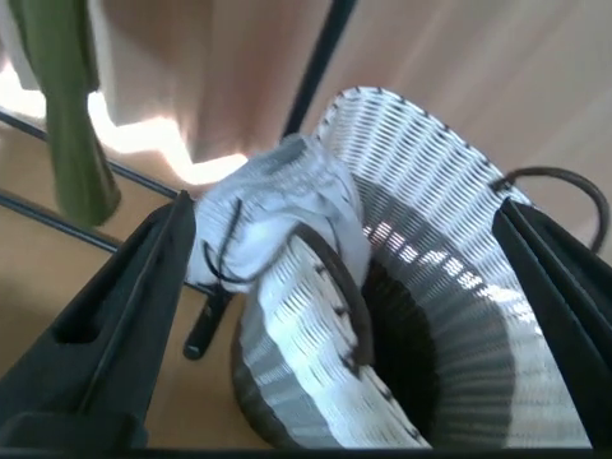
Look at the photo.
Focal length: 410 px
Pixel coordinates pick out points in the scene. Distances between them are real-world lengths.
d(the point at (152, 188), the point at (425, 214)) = 51.8 cm.
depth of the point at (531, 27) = 59.8 cm.
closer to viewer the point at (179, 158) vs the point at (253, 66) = The point at (253, 66).
